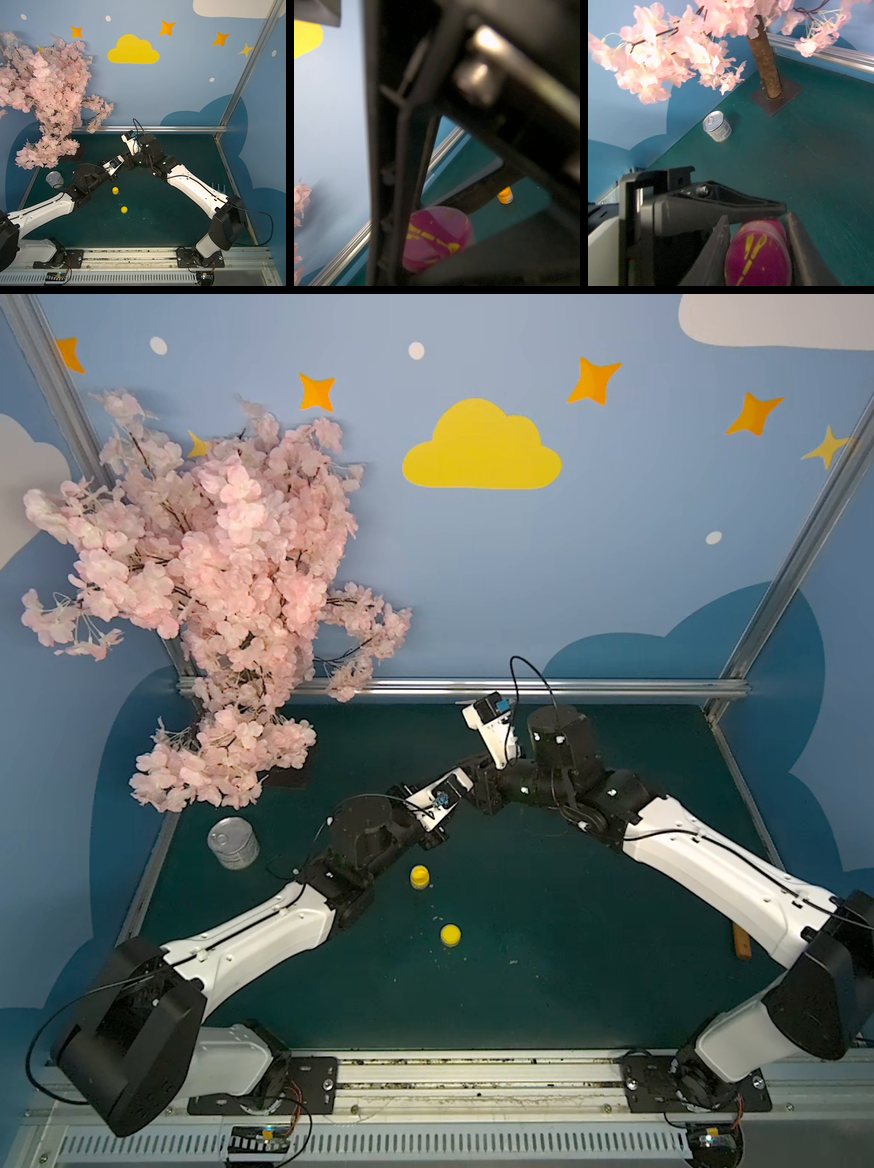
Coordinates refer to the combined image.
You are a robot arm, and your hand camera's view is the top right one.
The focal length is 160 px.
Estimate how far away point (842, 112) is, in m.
0.438
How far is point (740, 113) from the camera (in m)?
0.577
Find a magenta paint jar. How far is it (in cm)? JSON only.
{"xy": [757, 255], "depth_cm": 6.1}
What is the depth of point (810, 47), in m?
0.321
